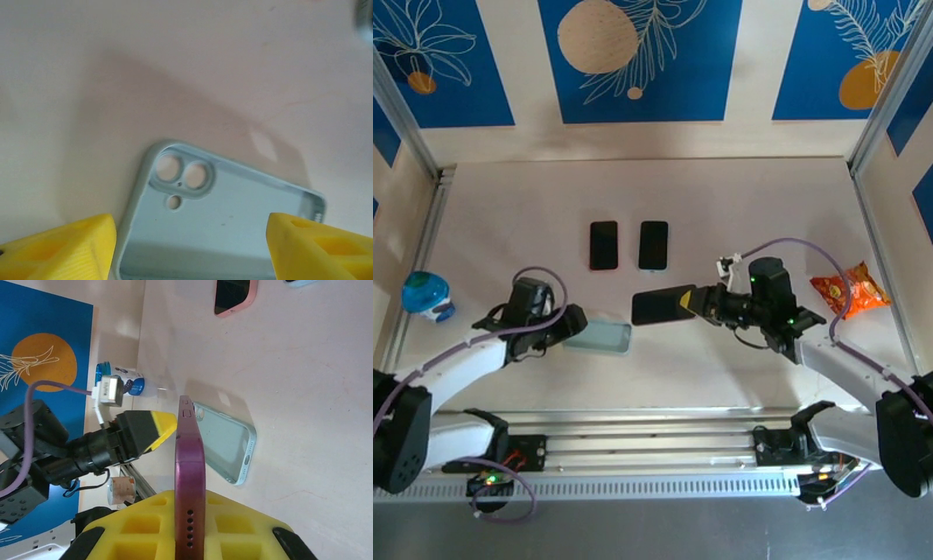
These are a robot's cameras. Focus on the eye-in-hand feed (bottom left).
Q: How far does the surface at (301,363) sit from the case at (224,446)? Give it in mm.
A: 134 mm
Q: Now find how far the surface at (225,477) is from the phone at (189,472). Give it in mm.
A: 238 mm
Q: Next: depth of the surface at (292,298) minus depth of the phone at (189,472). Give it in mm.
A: 159 mm
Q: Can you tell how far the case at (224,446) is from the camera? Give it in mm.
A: 295 mm
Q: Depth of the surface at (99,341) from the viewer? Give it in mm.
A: 695 mm
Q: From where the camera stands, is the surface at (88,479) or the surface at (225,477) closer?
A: The surface at (225,477)
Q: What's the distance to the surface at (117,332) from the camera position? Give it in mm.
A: 715 mm
